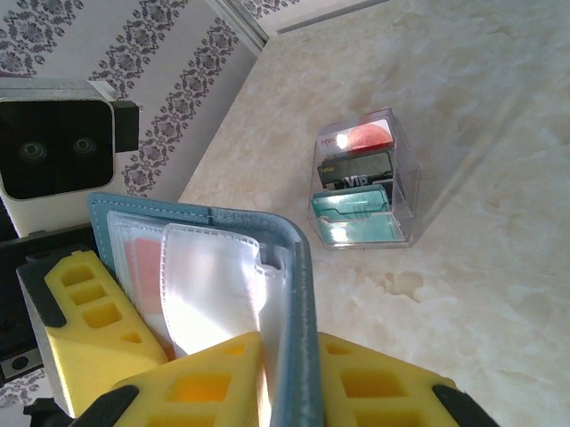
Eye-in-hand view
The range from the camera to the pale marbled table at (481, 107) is 37 cm.
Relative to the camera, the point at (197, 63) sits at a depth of 76 cm.
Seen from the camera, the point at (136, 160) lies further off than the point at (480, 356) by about 44 cm.
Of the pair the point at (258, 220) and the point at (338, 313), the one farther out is the point at (338, 313).
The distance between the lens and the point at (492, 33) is 40 cm.
